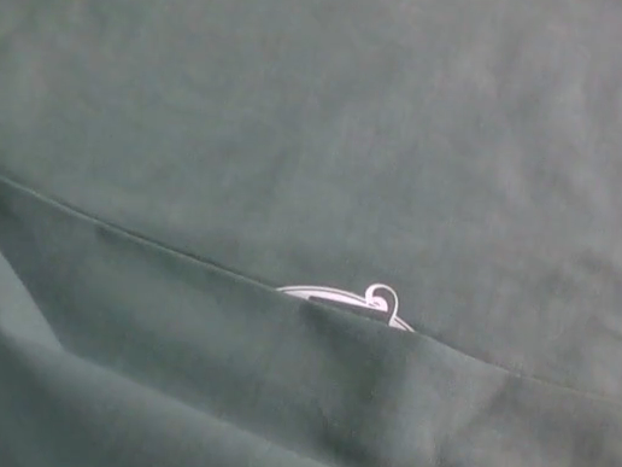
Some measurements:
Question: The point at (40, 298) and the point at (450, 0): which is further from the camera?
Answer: point at (450, 0)

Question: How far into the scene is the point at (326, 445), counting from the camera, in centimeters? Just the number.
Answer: 26.9

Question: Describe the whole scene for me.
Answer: Grey-green fabric fills the view, with a fold running diagonally across it. Part of a white curved shape with a small curl shows at the edge of the fold, and the rest of it is hidden.

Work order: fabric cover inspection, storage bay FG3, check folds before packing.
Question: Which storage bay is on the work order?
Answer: The work order lists storage bay FG3.

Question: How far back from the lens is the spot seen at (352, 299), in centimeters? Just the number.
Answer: 28.9

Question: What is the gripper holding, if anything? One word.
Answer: Nothing

